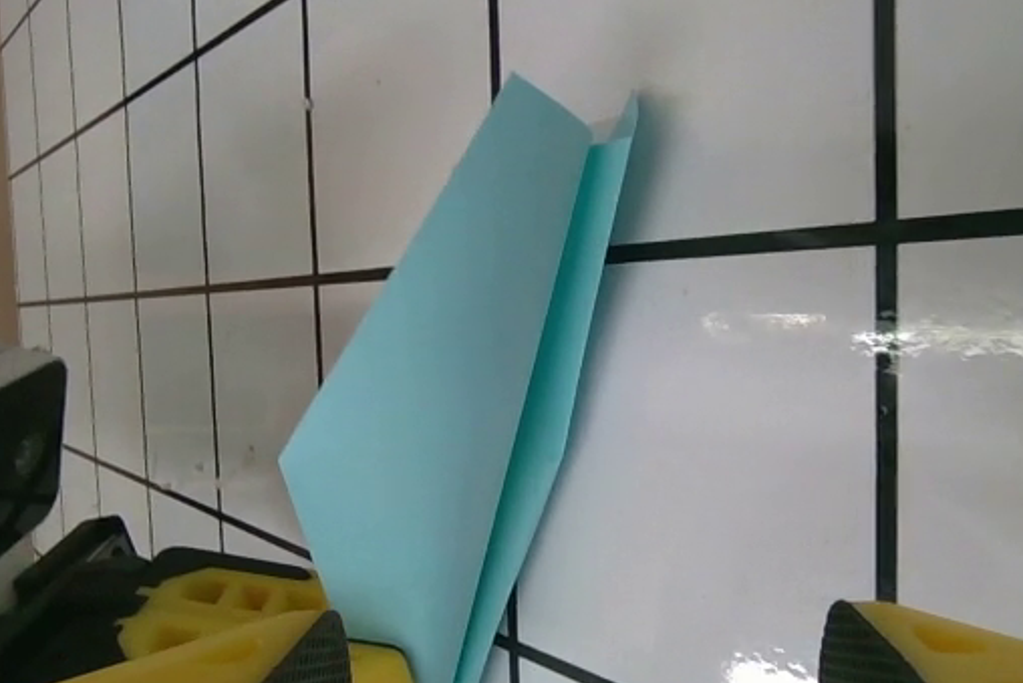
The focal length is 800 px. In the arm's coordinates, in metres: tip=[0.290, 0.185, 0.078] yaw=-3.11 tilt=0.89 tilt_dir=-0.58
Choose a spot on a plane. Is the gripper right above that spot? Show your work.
Plane: at (468, 448)
Going straight down, the gripper lands at: (856, 543)
Offset right in the image ≈ -0.074 m
Offset up in the image ≈ 0.015 m
Image right, in the arm's axes = (cos(yaw), sin(yaw)) = (cos(-3.11), sin(-3.11)) = (-1.000, -0.032)
Image up, in the arm's axes = (-sin(yaw), cos(yaw)) = (0.032, -1.000)
Move = offset right * image right + offset up * image up = -0.074 * (-1.000, -0.032) + 0.015 * (0.032, -1.000) = (0.074, -0.013) m
Goal = tip + move = (0.290, 0.185) + (0.074, -0.013) = (0.364, 0.172) m
Distance to move = sqrt(0.074^2 + (-0.013)^2) = 0.075 m
Lined up (within 0.02 m)? 0.075 >= 0.02, so no
